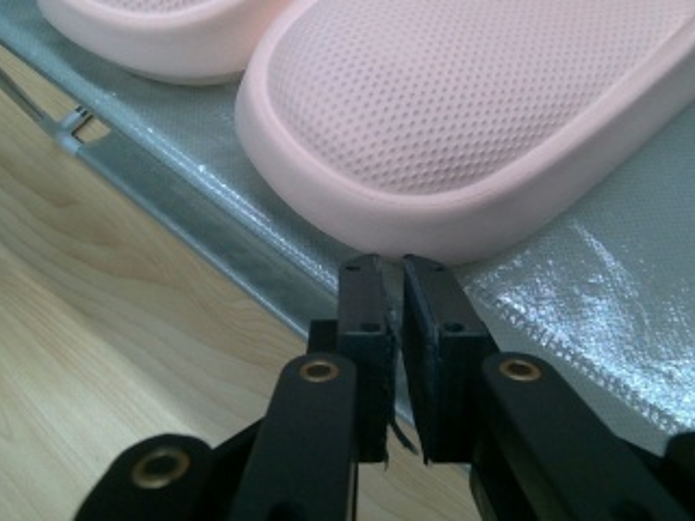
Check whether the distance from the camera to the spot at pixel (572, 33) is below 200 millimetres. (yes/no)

yes

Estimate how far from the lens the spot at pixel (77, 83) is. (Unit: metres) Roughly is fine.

0.14 metres

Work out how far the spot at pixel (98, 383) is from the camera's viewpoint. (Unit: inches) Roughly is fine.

12 inches

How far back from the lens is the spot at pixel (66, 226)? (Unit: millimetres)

342 millimetres

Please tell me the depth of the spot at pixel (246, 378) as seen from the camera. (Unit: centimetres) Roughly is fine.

30 centimetres

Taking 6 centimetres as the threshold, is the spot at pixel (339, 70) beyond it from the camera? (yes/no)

yes

